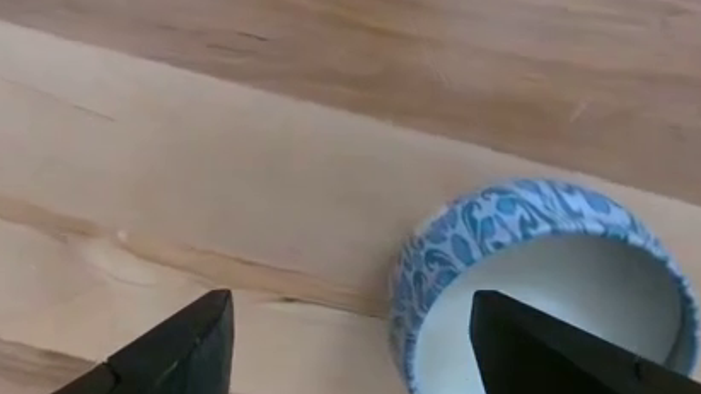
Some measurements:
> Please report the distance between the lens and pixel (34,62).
0.127 metres
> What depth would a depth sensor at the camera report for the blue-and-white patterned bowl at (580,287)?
0.126 metres
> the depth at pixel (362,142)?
0.134 metres
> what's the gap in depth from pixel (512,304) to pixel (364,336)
0.053 metres
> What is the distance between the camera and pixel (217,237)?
0.142 metres
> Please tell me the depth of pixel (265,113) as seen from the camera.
0.132 metres
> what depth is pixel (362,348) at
0.154 metres
